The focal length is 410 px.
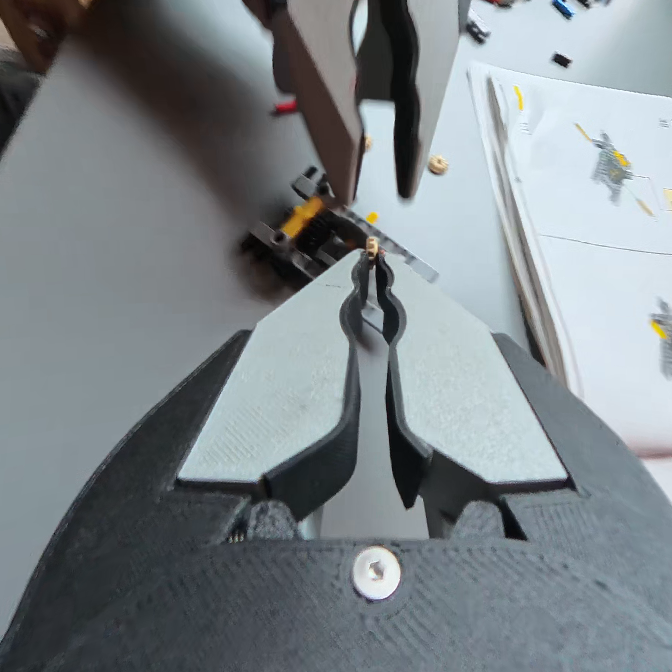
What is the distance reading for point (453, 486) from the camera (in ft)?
0.224

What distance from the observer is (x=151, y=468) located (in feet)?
0.234

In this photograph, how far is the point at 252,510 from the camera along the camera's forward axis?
0.215 feet

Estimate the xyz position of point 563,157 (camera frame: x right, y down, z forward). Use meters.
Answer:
(0.153, -0.120, 0.247)

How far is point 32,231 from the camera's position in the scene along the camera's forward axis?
18.9cm

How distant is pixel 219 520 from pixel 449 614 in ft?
0.111

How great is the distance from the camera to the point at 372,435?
7.30 inches

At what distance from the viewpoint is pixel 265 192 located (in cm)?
21.3

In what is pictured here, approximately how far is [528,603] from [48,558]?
63mm

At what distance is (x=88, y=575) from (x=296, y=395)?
38 mm

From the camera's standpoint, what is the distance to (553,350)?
0.642 feet

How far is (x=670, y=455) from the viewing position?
0.655ft

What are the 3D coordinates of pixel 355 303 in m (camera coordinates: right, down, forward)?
(0.006, -0.009, 0.107)

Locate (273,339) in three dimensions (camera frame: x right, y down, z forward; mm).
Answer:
(-14, 0, 96)

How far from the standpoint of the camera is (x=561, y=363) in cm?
19.0

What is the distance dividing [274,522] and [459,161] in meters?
0.240
